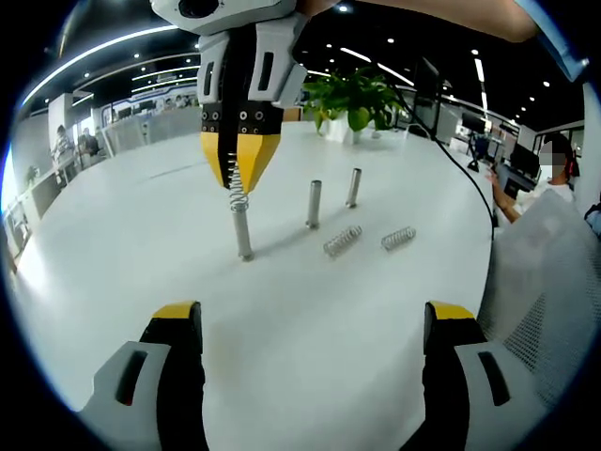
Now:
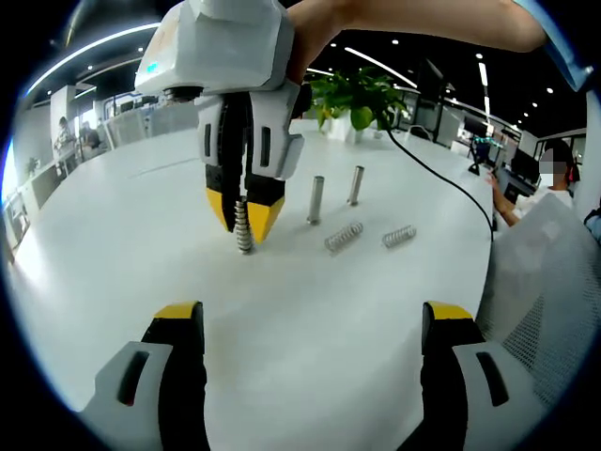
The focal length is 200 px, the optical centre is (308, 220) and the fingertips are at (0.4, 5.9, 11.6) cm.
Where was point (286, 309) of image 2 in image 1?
[287, 315]
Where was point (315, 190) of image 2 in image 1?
[312, 194]
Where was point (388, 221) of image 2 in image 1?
[387, 223]
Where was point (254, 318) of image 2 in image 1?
[254, 324]
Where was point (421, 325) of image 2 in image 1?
[422, 326]
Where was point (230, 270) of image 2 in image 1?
[230, 276]
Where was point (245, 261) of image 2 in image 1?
[245, 267]
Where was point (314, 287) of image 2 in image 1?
[313, 291]
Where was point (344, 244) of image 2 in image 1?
[343, 248]
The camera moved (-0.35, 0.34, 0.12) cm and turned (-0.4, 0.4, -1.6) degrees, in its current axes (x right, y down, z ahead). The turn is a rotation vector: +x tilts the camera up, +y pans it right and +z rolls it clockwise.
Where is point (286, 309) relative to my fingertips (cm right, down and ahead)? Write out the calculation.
Match in image 1: (287, 315)
Lens distortion: small
With the camera's turn undone = (287, 315) rotated by (0.4, -0.4, 1.6) degrees = (283, 313)
Parallax in y = 313 - 309 = 4 px, too small to triangulate
Depth ≈ 14.4 cm
Right of the camera ≈ -1.7 cm
Down from the camera ≈ 7.0 cm
Offset = (right, down, depth) - fingertips = (-1.7, 7.0, 14.4) - (0.4, 5.9, 11.6) = (-2.1, 1.1, 2.8) cm
Between the fingers? no
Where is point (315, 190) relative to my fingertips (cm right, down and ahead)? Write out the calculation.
Match in image 1: (312, 194)
Lens distortion: small
With the camera's turn undone = (312, 194) rotated by (0.4, -0.4, 1.6) degrees = (311, 193)
Parallax in x = 311 - 315 = -4 px, too small to triangulate
Depth ≈ 21.9 cm
Right of the camera = (x - centre x) · depth / focal length = (315 - 308) · 21.9 / 200 = 0.8 cm
Down from the camera = (y - centre y) · depth / focal length = (190 - 220) · 21.9 / 200 = -3.3 cm
Offset = (right, down, depth) - fingertips = (0.8, -3.3, 21.9) - (0.4, 5.9, 11.6) = (0.4, -9.2, 10.3) cm
Between the fingers? no
